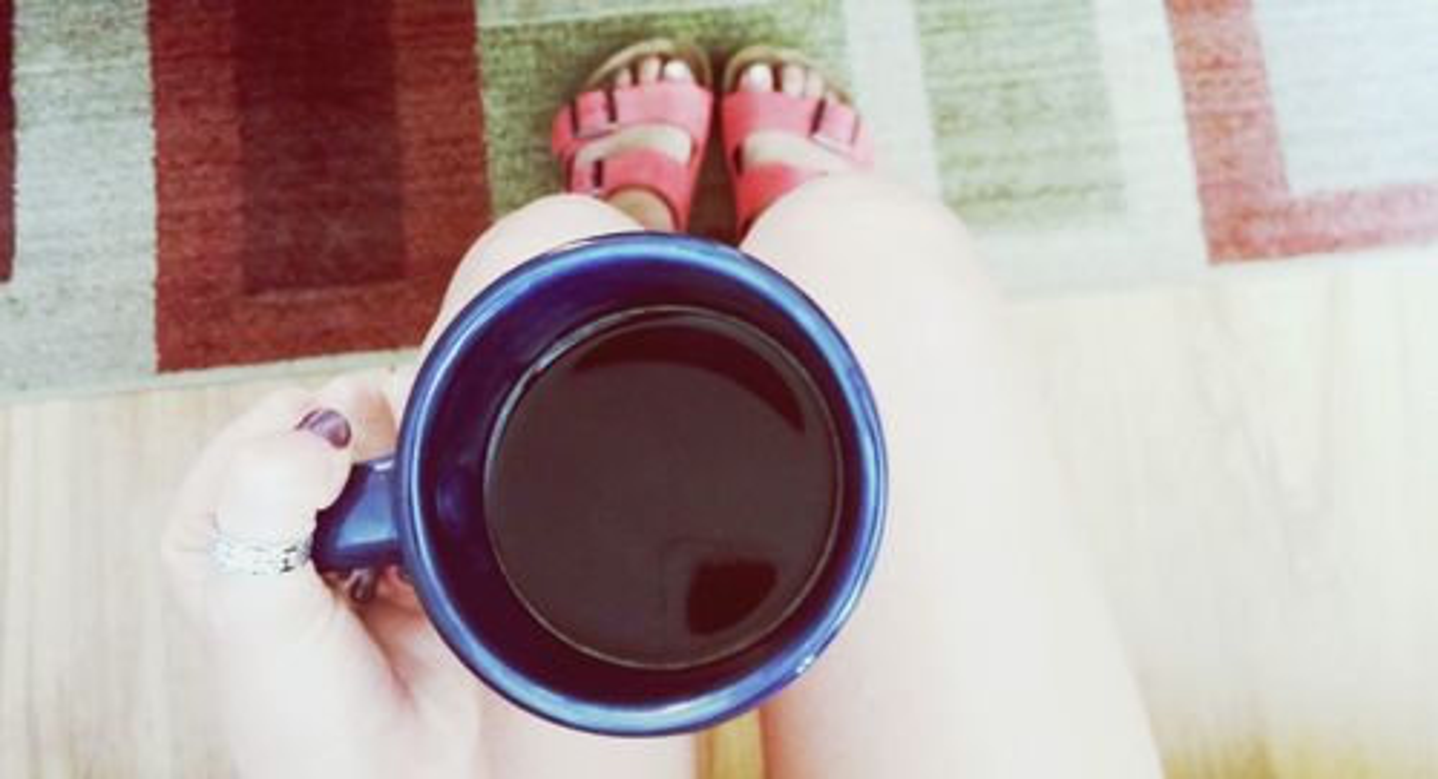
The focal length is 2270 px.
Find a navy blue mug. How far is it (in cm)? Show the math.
Pixel: (458, 452)
Edge pixels: (320, 567), (861, 372)
Span in pixels = √((861 - 320)² + (567 - 372)²) = 575 px
True span ≈ 11.0 cm
Depth = focal length · true span / span in pixels = 2270 · 11.0 / 575 = 43.4 cm
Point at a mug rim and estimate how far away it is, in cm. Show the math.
Pixel: (792, 648)
Edge pixels: (625, 734), (654, 234)
Span in pixels = √((654 - 625)² + (734 - 234)²) = 501 px
True span ≈ 9.4 cm
Depth = focal length · true span / span in pixels = 2270 · 9.4 / 501 = 42.6 cm
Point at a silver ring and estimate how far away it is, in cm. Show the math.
Pixel: (260, 553)
Edge pixels: (211, 553), (309, 556)
Span in pixels = √((309 - 211)² + (556 - 553)²) = 98 px
True span ≈ 1.9 cm
Depth = focal length · true span / span in pixels = 2270 · 1.9 / 98 = 44.0 cm
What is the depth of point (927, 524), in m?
0.543
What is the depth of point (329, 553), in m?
0.435
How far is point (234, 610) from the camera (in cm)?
46.1
